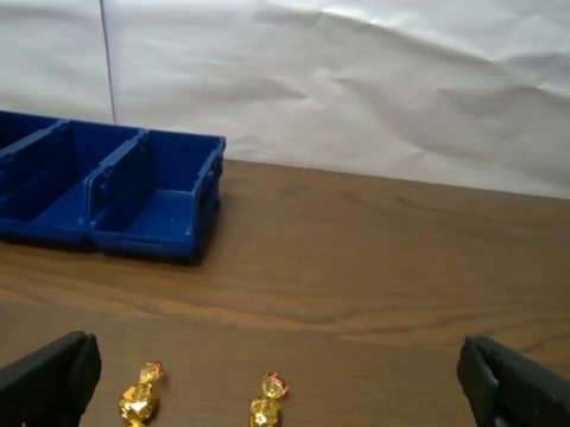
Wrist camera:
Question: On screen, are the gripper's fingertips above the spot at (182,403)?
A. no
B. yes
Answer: B. yes

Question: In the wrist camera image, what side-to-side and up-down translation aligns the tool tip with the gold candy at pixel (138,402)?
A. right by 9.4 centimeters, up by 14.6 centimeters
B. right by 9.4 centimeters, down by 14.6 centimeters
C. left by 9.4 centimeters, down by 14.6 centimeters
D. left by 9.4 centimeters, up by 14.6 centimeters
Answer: C. left by 9.4 centimeters, down by 14.6 centimeters

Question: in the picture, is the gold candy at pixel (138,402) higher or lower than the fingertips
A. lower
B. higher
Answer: A. lower

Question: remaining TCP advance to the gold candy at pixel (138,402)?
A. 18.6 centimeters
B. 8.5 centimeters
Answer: B. 8.5 centimeters

